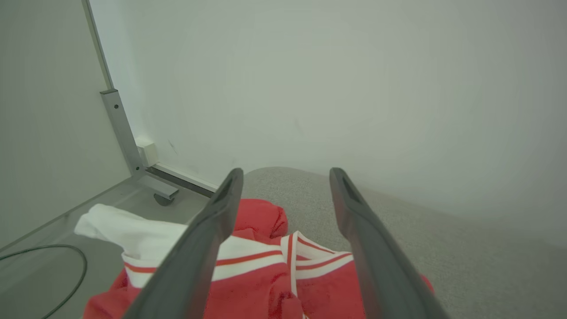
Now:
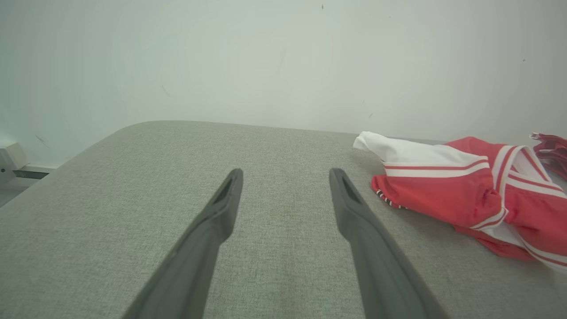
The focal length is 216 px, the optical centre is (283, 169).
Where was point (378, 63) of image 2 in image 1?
out of view
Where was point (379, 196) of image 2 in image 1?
out of view
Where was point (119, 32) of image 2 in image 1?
[263, 70]
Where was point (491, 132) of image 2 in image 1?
out of view
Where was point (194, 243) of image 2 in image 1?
on the gripper
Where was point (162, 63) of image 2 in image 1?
[299, 109]
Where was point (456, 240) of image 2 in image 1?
out of view
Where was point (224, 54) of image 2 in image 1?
[380, 109]
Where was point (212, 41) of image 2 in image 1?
[369, 93]
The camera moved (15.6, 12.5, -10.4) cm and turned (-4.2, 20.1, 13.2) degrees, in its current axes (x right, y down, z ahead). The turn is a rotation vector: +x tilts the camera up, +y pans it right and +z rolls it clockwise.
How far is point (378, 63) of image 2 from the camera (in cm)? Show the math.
In image 1: out of view, so can't triangulate
Depth by eye ~ 56.2 cm
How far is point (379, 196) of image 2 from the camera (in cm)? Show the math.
In image 1: out of view, so can't triangulate
Depth by eye ~ 27.8 cm
